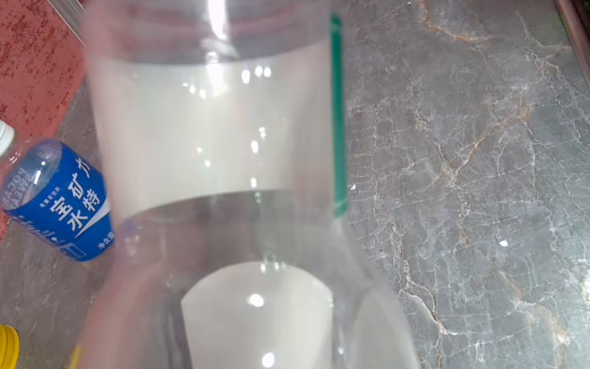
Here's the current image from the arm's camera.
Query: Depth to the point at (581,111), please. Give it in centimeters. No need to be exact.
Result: 33 cm
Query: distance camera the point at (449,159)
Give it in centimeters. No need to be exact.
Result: 34 cm
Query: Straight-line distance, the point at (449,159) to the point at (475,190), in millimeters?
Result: 36 mm
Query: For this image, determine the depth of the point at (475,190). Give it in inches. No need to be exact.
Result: 12 in
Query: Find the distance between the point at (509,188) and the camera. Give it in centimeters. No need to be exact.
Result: 30 cm
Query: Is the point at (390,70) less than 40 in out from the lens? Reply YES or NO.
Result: YES
